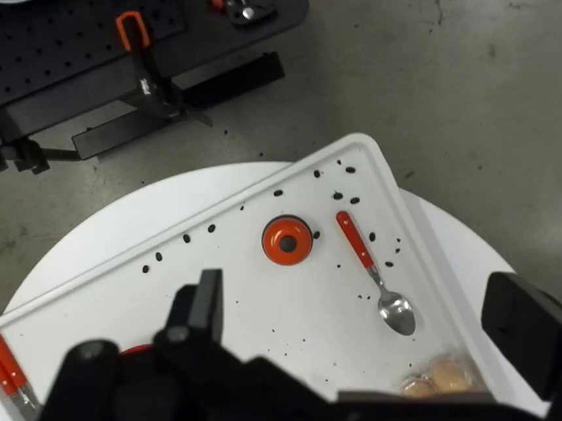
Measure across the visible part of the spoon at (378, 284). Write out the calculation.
Physical size ≈ 16.4 cm
Edge pixels: (346, 237), (412, 333)
Size in the image = √((412 - 346)² + (333 - 237)²) = 116 px
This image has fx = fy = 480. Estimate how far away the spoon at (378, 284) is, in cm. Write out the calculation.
Depth = focal length · physical size / size in the image = 480 · 16.4 / 116 = 67.9 cm
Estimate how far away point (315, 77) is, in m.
1.435
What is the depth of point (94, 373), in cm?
10.0
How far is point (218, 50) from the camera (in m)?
0.547
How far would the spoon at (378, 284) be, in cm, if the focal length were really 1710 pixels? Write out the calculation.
Depth = focal length · physical size / size in the image = 1710 · 16.4 / 116 = 241.8 cm
